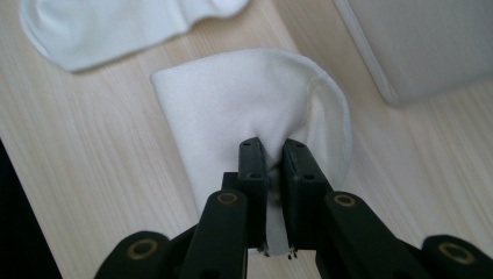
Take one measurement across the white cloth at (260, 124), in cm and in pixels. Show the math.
True size ≈ 7.5 cm
Edges: (175, 139), (346, 109)
Size in the image = √((346 − 175)² + (139 − 109)²) = 174 px
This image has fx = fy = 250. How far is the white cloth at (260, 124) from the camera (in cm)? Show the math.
Distance = focal length × true size / size in the image = 250 × 7.5 / 174 = 10.8 cm
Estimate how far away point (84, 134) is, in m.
0.170
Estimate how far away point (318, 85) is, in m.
0.106
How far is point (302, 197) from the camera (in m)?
0.072
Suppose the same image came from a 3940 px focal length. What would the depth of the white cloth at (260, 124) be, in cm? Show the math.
Distance = focal length × true size / size in the image = 3940 × 7.5 / 174 = 169.8 cm
